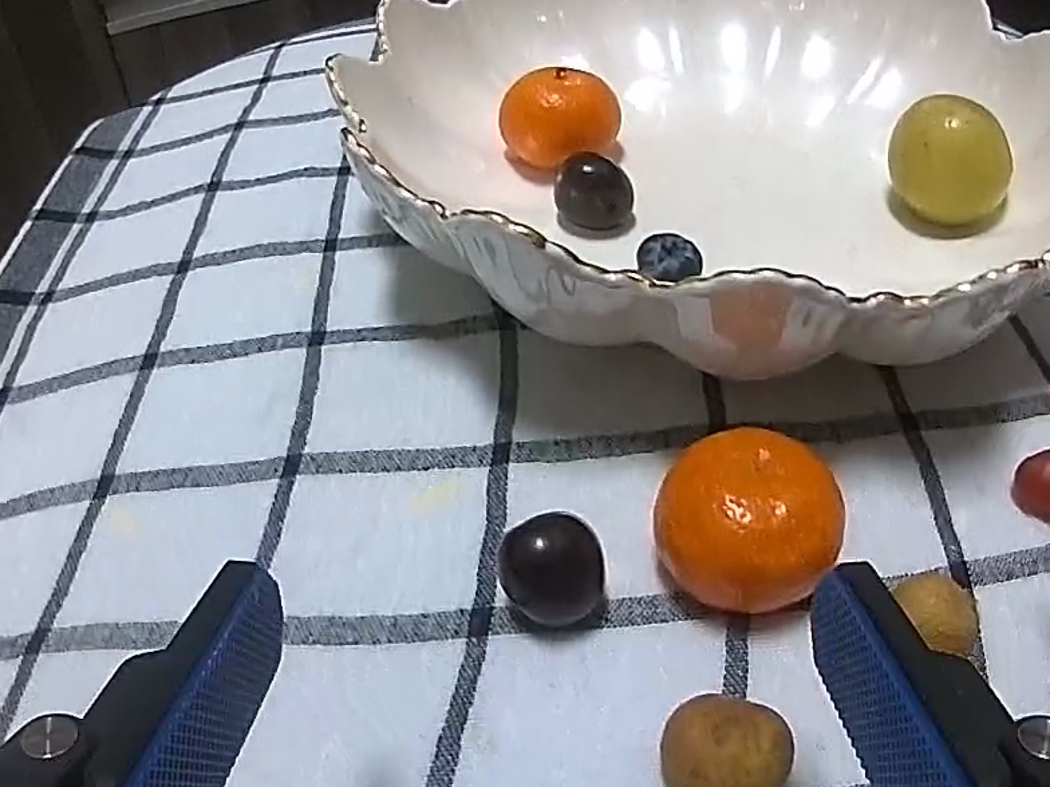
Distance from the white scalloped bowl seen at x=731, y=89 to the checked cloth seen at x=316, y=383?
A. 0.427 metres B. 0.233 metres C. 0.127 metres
B. 0.233 metres
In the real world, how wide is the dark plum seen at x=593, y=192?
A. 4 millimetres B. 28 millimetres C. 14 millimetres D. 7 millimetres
B. 28 millimetres
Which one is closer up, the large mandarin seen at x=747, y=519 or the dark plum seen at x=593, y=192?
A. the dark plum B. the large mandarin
B. the large mandarin
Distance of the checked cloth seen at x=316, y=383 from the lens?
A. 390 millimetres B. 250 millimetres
B. 250 millimetres
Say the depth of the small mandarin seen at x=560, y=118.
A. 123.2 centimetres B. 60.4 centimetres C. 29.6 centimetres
C. 29.6 centimetres
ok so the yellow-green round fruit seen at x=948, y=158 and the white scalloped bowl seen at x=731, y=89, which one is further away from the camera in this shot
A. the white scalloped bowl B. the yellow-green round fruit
A. the white scalloped bowl
